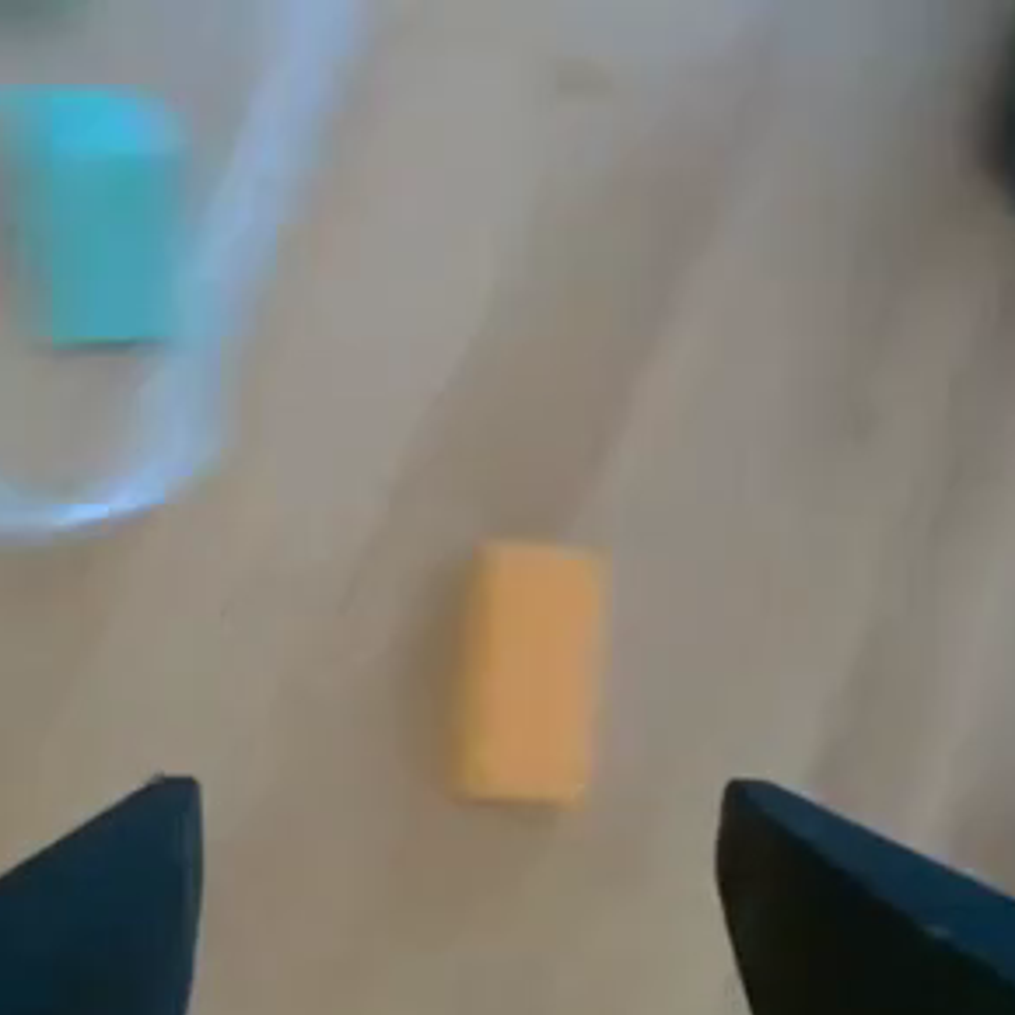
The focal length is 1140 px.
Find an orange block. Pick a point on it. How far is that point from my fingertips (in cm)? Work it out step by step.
Where the fingertips would meet: pixel (448, 841), depth ≈ 11.0 cm
Orange block: pixel (533, 666), depth ≈ 27.8 cm
Forward = object depth − fingertip depth = 27.8 − 11.0 = 16.8 cm
Right of the fingertips ≈ 3.7 cm
Down from the fingertips ≈ -1.3 cm
Distance = √(forward² + right² + down²) = √(16.8² + 3.7² + (-1.3)²) = 17.3 cm
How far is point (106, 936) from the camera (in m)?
0.077
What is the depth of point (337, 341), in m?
0.283
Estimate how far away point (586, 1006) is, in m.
0.289
